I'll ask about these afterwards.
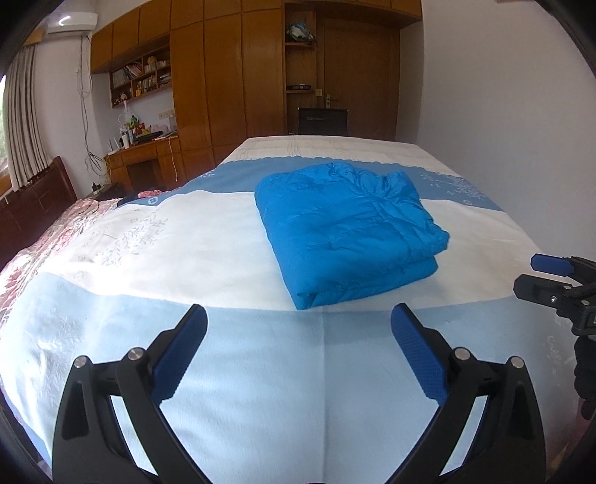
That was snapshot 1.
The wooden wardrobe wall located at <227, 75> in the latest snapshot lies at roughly 160.1 cm from the camera.
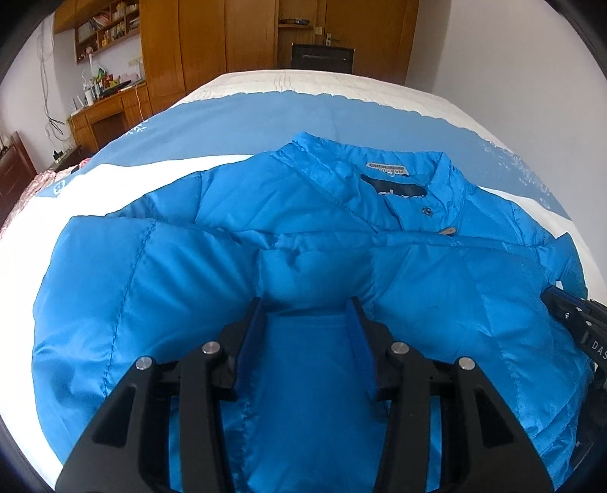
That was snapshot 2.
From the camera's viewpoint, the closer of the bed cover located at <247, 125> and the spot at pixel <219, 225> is the spot at pixel <219, 225>.
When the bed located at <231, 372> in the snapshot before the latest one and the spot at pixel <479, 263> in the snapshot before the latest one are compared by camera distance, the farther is the spot at pixel <479, 263> in the snapshot before the latest one.
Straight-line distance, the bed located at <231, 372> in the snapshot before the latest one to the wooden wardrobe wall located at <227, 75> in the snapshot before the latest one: 226.3 cm.
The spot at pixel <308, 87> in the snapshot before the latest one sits 191.1 cm from the camera.
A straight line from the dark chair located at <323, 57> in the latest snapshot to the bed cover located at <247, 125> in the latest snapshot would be 152.2 cm long.
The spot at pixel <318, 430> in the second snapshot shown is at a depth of 7.5 cm.
